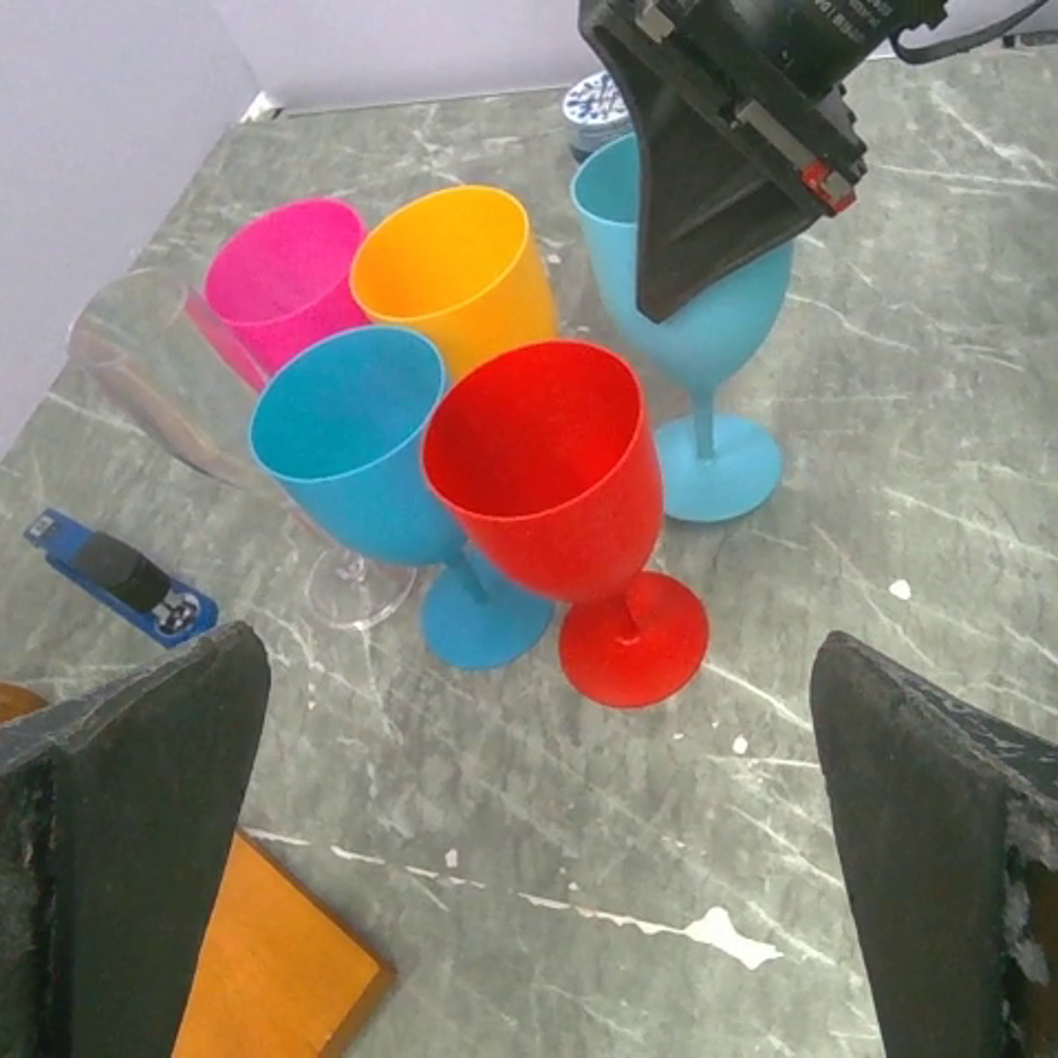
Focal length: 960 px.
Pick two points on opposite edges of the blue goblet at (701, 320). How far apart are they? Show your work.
Real span ≈ 6.6 cm
Edge pixels: (628, 343), (784, 295)
Span in pixels = √((784 − 628)² + (343 − 295)²) = 163 px
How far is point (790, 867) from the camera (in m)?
0.393
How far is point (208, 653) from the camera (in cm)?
12.8
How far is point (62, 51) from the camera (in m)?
0.712
